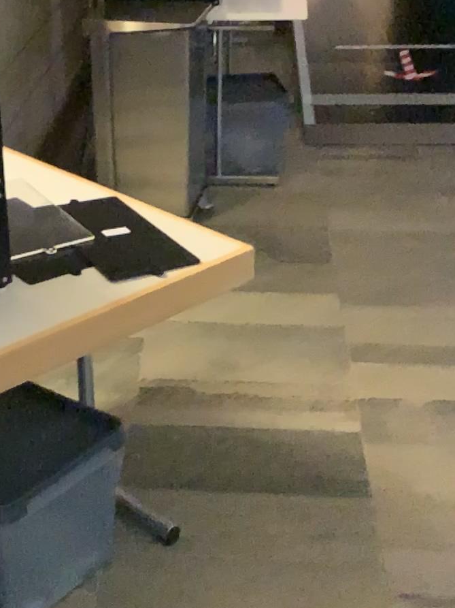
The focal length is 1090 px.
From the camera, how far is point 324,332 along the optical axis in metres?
3.30

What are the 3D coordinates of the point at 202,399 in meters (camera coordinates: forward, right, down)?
(2.96, -0.07, 0.26)

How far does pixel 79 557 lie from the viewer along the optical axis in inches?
89.9

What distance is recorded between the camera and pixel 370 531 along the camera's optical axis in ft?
8.11

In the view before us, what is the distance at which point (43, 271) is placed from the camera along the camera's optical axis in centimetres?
192

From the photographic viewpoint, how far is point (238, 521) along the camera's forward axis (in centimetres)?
251

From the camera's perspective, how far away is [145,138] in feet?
12.7

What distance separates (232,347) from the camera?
3207 mm

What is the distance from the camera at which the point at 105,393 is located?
117 inches

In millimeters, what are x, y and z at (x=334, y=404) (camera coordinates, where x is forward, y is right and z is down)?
(2947, 284, 266)

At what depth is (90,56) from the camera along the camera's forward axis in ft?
12.5
